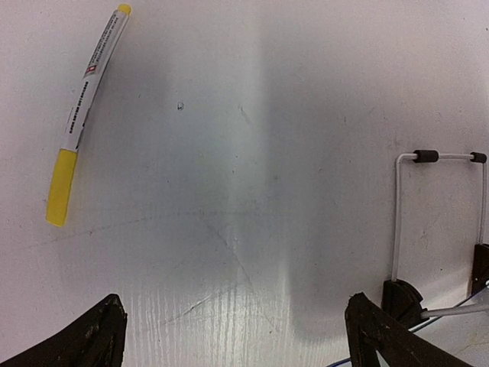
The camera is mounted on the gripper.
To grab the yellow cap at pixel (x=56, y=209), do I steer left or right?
Hmm, left.
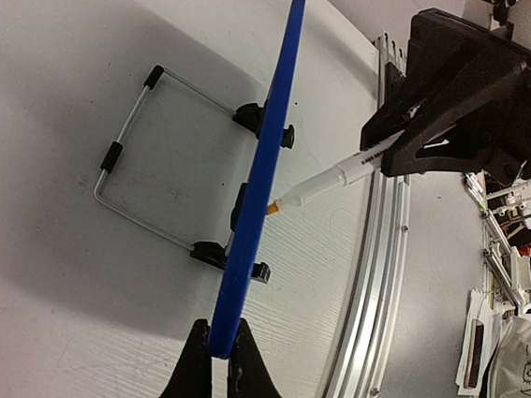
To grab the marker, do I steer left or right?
Hmm, right.
